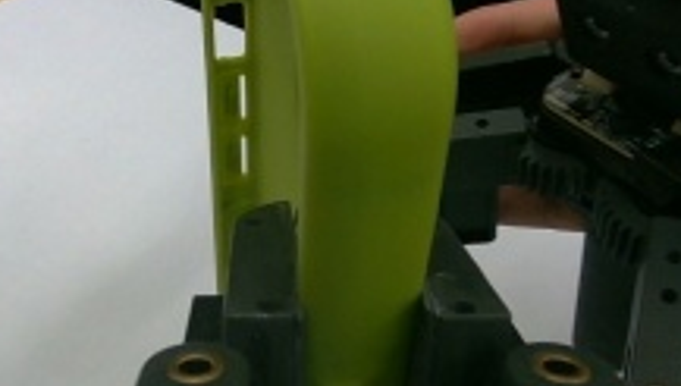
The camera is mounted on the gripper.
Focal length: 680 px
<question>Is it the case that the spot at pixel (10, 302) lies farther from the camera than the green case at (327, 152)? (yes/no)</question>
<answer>Yes</answer>
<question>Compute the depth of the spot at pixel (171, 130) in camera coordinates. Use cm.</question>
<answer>Maybe 38.2 cm.</answer>
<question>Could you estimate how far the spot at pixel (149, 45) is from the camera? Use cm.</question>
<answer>About 44.8 cm from the camera.</answer>
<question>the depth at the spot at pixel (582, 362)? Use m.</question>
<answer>0.074 m.</answer>
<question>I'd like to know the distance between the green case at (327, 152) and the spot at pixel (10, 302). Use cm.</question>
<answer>23.5 cm</answer>
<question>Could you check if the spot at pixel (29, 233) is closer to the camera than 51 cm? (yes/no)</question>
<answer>Yes</answer>
